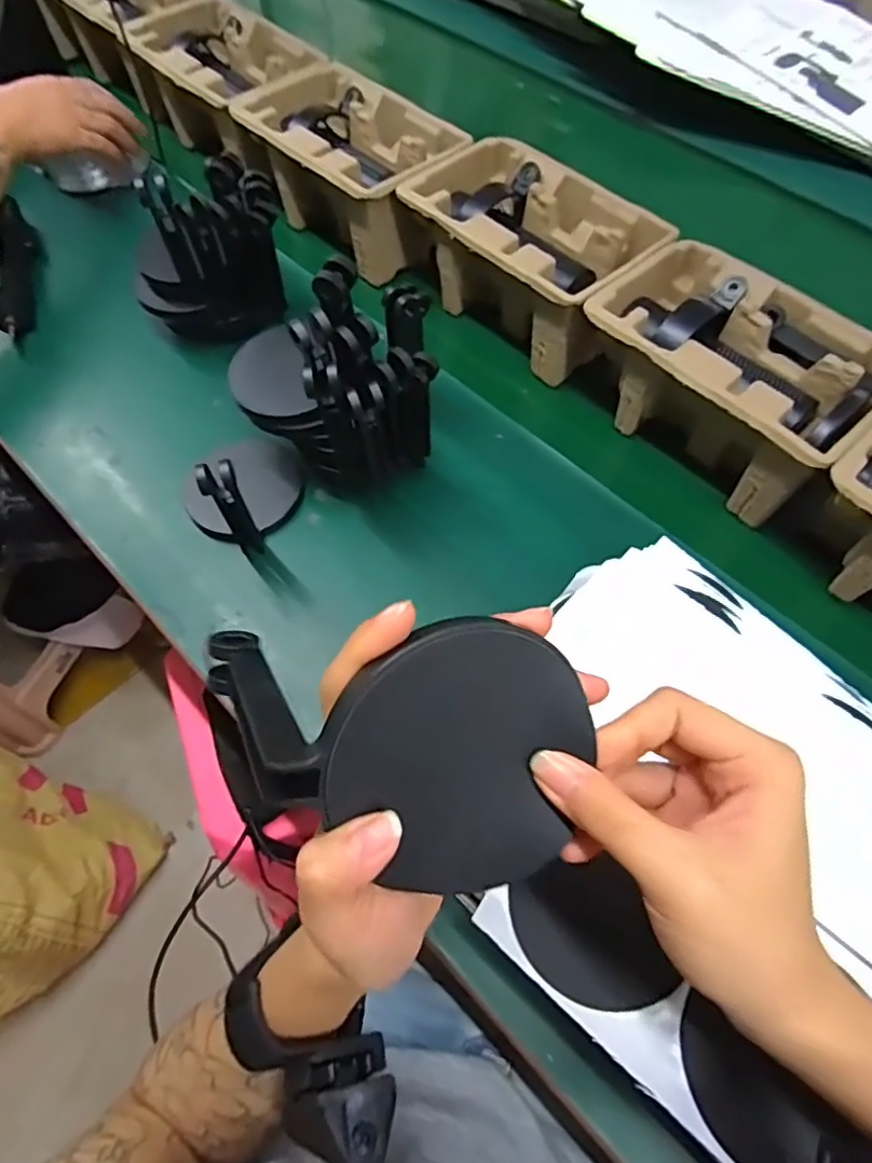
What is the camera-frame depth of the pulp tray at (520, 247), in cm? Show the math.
Opposite edges: (395, 194), (593, 332)
Physical span across the view ≈ 23.3 cm
Span in the image = √((593 - 395)² + (332 - 194)²) = 241 px
Focal length ≈ 640 px
Distance = focal length × physical span / span in the image = 640 × 23.3 / 241 = 61.9 cm
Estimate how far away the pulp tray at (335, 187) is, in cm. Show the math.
Opposite edges: (232, 103), (424, 257)
Physical span across the view ≈ 26.6 cm
Span in the image = √((424 - 232)² + (257 - 103)²) = 246 px
Distance = focal length × physical span / span in the image = 640 × 26.6 / 246 = 69.2 cm
